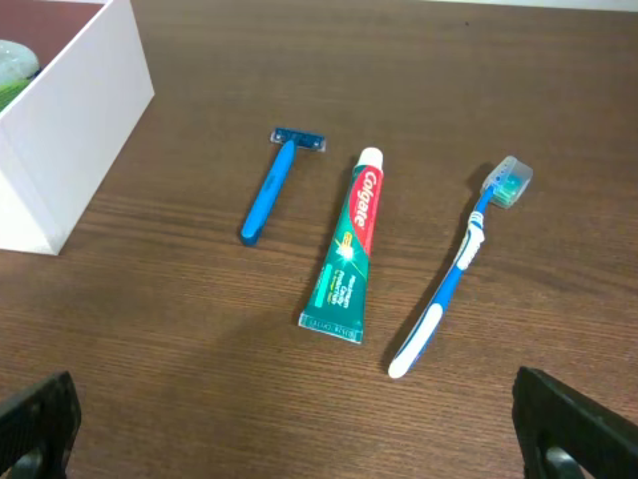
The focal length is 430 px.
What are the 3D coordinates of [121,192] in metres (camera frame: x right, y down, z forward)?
(-0.143, -0.034, 0.300)

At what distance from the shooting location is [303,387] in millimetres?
217

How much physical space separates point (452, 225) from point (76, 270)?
0.797ft

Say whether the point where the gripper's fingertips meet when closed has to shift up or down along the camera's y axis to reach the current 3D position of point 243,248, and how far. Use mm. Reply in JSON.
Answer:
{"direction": "up", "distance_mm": 29}

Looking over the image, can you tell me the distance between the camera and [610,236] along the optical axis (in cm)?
29.5

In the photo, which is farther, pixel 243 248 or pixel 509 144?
pixel 509 144

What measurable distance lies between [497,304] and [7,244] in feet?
0.987

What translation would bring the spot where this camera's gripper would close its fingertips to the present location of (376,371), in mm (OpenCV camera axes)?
(37, 34, 131)

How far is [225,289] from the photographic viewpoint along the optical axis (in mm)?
252

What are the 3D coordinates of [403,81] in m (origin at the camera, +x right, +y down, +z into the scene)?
(0.078, -0.148, 0.411)

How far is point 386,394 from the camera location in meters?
0.218

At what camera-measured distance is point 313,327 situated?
0.234 metres

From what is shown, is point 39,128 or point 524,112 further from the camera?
point 524,112

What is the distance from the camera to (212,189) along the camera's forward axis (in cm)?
30.7

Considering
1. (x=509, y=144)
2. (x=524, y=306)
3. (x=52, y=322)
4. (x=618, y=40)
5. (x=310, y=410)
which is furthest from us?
(x=618, y=40)

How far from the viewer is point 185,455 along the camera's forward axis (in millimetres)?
193

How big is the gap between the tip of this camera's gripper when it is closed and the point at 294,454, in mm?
121

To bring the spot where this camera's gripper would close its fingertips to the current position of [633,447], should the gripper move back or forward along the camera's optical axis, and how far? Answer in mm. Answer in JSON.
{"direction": "back", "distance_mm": 28}

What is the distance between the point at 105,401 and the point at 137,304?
0.057 metres

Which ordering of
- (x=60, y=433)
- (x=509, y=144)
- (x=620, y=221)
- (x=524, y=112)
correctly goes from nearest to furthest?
(x=60, y=433) < (x=620, y=221) < (x=509, y=144) < (x=524, y=112)

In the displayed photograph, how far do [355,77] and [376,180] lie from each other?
0.545 feet

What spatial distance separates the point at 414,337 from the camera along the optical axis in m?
0.230

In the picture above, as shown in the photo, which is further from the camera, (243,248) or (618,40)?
(618,40)

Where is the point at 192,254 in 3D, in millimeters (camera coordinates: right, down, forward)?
(-81, 10, 268)

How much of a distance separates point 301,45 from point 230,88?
10.6 centimetres

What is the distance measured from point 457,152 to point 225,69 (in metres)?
0.234

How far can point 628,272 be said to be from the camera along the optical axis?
0.276m
